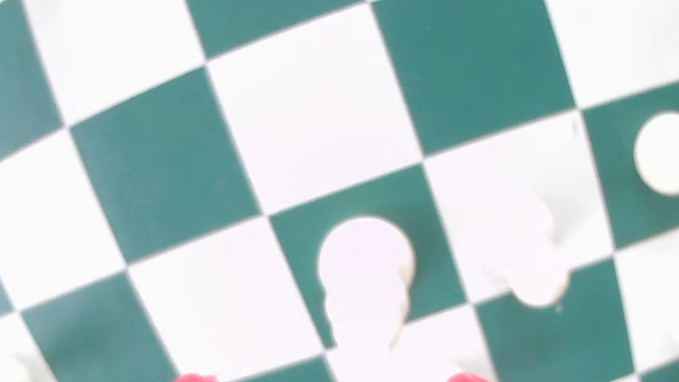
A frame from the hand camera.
the surface at <290, 107> distance from lens (millimetres) = 158
the surface at <306, 284> distance from lens (millimetres) = 168
the surface at <482, 236> distance from lens (millimetres) = 162
the surface at <416, 170> distance from lens (millimetres) = 161
the surface at <528, 171> distance from lens (millimetres) = 160
the surface at <150, 309> distance from lens (millimetres) = 172
depth of the surface at <574, 12> (millimetres) = 150
